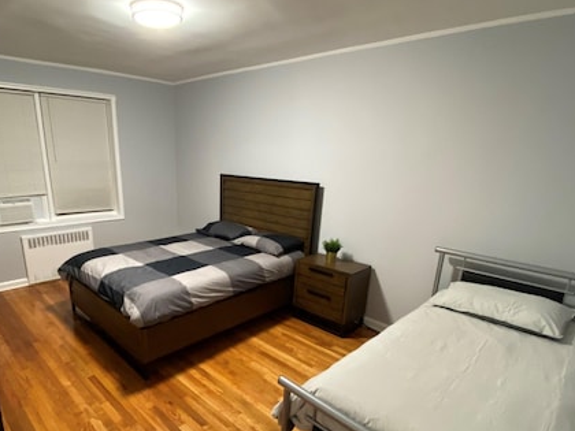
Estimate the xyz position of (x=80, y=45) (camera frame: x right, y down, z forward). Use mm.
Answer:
(-1749, -1405, 2957)

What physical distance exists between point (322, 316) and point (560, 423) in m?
1.87

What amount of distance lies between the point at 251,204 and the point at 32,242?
8.03 feet

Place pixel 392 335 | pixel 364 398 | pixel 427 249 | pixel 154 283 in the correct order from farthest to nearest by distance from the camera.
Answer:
pixel 427 249 → pixel 154 283 → pixel 392 335 → pixel 364 398

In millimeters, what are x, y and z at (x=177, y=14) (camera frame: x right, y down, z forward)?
(-664, -1157, 2174)

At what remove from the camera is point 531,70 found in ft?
8.44

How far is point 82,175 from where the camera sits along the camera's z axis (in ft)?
13.1

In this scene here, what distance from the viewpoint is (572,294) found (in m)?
2.50

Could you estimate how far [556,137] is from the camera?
253 cm

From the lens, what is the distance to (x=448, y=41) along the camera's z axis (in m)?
2.83

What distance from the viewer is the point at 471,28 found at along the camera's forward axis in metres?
2.72

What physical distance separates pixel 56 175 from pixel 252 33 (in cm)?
268

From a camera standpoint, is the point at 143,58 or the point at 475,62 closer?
the point at 475,62

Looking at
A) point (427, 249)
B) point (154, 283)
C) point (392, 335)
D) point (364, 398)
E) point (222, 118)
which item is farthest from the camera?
point (222, 118)

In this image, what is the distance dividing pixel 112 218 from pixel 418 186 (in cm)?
346

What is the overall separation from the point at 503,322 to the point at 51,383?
2.91 metres

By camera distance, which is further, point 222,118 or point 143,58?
point 222,118

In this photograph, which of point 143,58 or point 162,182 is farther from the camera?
point 162,182

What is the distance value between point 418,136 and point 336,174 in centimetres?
73

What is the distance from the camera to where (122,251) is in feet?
10.2

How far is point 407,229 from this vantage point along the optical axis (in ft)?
10.1

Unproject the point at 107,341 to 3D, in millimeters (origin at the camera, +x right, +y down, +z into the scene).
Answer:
(-1500, 1044, 2691)

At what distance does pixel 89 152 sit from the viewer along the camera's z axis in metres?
4.05
